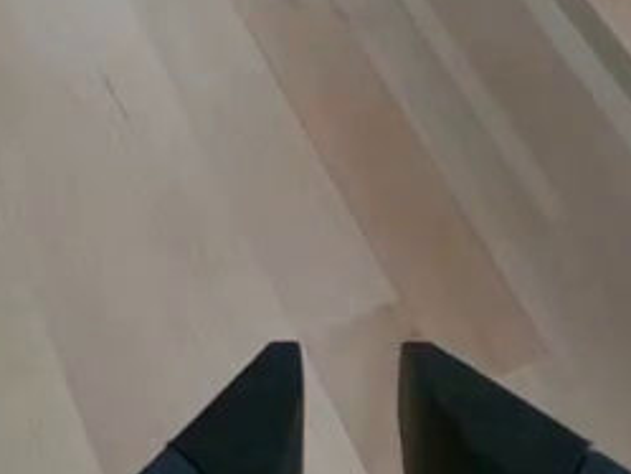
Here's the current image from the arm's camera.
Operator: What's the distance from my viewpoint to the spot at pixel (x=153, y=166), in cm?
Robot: 37.3 cm.
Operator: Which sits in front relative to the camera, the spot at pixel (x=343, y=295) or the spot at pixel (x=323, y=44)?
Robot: The spot at pixel (x=343, y=295).
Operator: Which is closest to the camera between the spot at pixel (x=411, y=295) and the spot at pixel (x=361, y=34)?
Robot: The spot at pixel (x=411, y=295).
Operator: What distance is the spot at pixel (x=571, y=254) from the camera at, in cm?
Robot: 37.8 cm.
